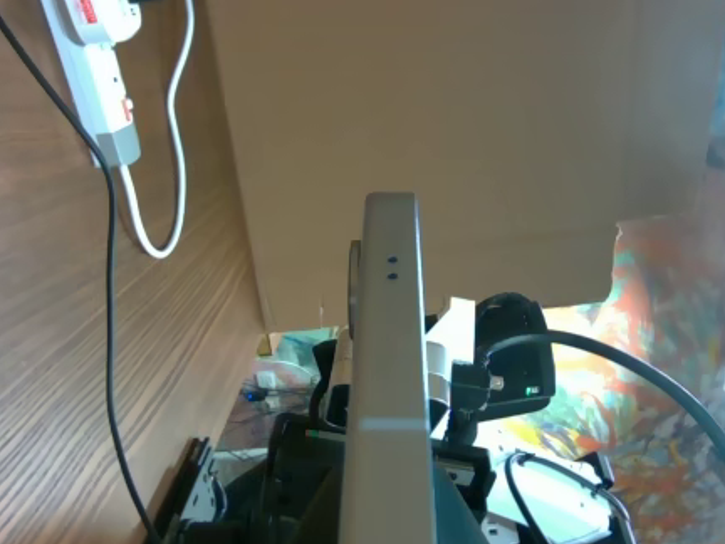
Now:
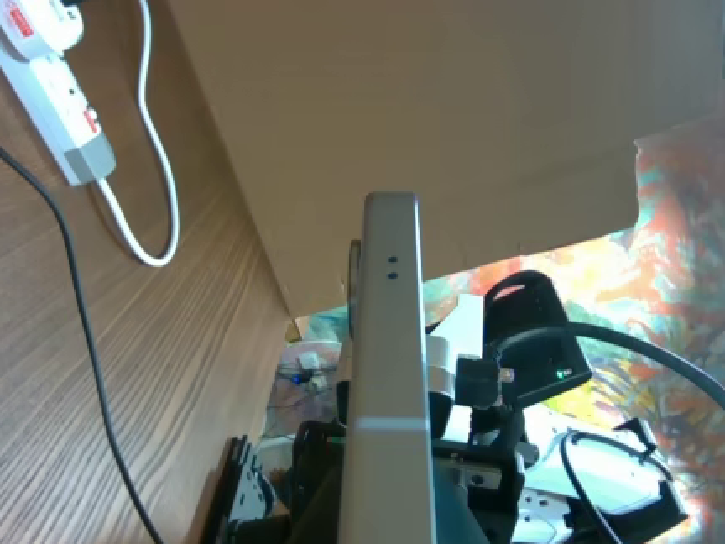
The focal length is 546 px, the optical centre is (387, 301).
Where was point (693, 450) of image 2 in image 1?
hidden
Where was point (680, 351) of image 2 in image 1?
[627, 430]
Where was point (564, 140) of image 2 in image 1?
[554, 210]
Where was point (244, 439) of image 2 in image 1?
[205, 441]
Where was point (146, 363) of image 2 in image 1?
[130, 349]
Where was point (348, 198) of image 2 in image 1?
[343, 227]
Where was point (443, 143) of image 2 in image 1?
[442, 192]
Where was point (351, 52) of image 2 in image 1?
[372, 93]
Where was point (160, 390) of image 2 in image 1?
[137, 377]
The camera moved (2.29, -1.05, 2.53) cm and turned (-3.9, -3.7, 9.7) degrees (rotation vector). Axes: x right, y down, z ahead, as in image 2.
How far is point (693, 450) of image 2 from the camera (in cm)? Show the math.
Match in image 1: hidden, so can't triangulate
Estimated depth ≈ 318.7 cm
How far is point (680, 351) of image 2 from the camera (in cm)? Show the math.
Match in image 1: (627, 430)
Lens distortion: small
Without the rotation = (627, 430) rotated by (3.9, 3.7, -9.7) degrees = (683, 349)
Shift in x = 683 - 680 = 3 px, too small to triangulate
Estimated depth ≈ 292.9 cm
